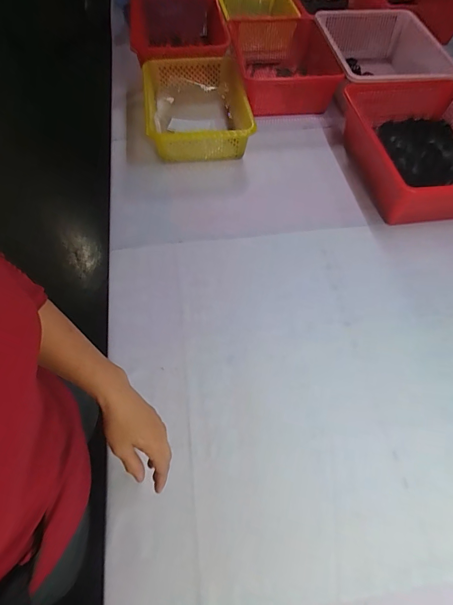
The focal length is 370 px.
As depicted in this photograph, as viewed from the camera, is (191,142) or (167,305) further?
(191,142)

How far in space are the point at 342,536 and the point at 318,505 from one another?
0.157ft

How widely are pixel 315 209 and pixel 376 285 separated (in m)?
0.240

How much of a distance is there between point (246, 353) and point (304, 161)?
1.841 feet

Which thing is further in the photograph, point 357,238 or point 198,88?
point 198,88

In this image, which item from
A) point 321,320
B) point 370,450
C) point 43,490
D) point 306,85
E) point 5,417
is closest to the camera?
point 5,417

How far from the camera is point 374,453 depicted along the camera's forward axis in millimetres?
582

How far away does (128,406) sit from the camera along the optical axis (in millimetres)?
436

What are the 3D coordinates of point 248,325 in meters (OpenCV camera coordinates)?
(0.040, 0.042, 0.692)

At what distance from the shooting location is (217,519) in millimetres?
536

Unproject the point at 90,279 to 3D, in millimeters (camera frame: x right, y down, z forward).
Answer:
(-619, -103, 1695)

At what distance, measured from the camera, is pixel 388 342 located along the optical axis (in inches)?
26.72

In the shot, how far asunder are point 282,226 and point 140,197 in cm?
33.2

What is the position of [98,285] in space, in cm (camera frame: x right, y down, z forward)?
(-57.9, -7.5, 169.3)

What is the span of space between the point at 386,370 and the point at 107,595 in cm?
52.7

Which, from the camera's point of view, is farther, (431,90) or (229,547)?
(431,90)

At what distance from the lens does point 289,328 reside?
69.4 centimetres

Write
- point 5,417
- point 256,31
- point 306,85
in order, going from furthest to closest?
point 256,31 → point 306,85 → point 5,417

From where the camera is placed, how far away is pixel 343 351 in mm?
669

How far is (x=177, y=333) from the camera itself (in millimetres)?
689

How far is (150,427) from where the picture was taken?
44.8 cm

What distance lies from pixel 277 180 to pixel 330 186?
0.129 m

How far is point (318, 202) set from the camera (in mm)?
880
